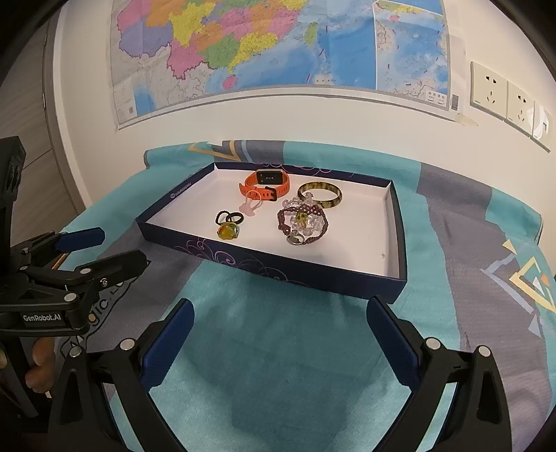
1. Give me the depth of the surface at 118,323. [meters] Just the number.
0.148
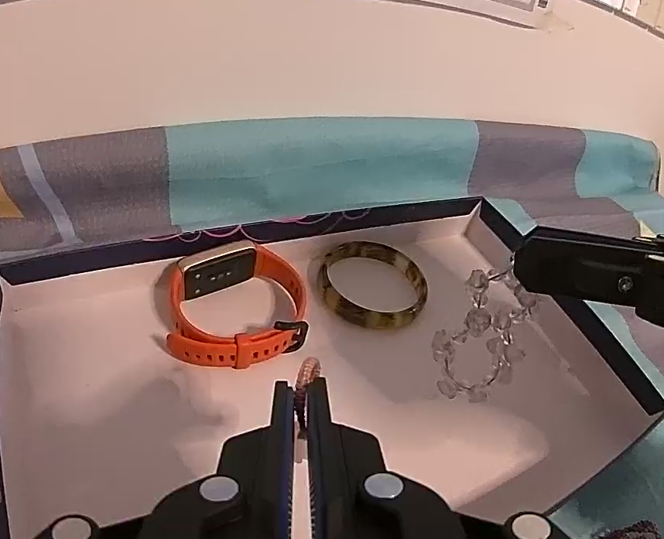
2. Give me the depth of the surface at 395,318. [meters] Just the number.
0.242
